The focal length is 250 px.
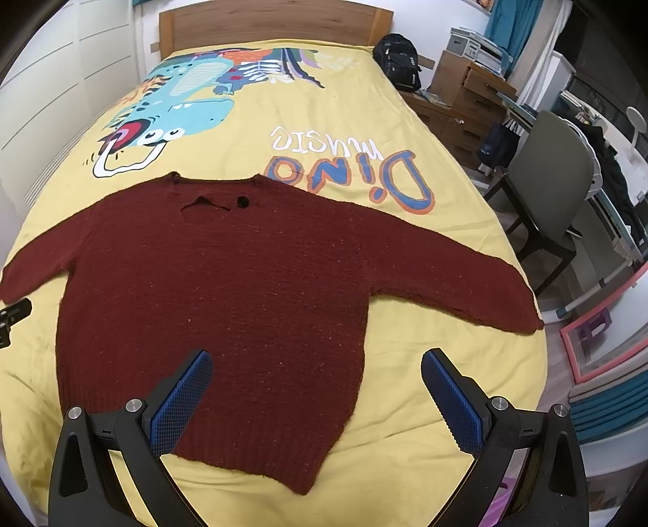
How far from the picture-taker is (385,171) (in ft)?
1.689

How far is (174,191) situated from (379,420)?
1.630 ft

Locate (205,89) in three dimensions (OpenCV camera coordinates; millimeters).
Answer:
(-463, -765, 723)

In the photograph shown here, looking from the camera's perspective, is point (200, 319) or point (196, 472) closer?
point (196, 472)

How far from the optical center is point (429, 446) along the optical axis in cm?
25.1

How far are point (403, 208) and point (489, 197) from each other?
1036mm

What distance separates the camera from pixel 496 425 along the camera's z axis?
0.053m

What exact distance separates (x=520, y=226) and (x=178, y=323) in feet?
6.712

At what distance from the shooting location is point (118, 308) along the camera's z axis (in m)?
0.281

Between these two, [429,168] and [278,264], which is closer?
[278,264]

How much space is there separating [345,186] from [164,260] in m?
0.345

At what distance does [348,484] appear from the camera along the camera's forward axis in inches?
8.55

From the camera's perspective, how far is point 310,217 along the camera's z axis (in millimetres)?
394

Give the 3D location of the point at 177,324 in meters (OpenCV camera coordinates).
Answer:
(-0.186, 0.061, 0.286)

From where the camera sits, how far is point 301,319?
313 millimetres

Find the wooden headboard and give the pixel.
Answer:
(275,22)

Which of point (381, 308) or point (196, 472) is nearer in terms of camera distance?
point (196, 472)

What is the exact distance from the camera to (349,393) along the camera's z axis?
269 mm
